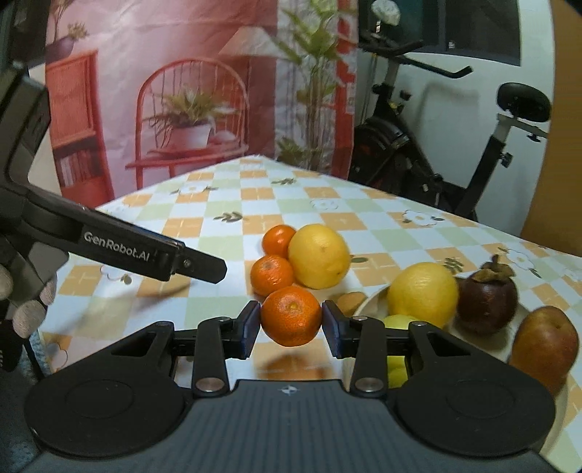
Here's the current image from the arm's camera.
Prompt: I need to know: is point (152,281) over 6 inches from the camera?
A) No B) Yes
Response: B) Yes

Prompt: Of point (458,173) and point (272,287), which lies nearer to the camera?
A) point (272,287) B) point (458,173)
Response: A) point (272,287)

Prompt: Point (191,112) vs point (382,342): how much deeper into the scene is the first?
A) 57.4 inches B) 29.4 inches
Response: B) 29.4 inches

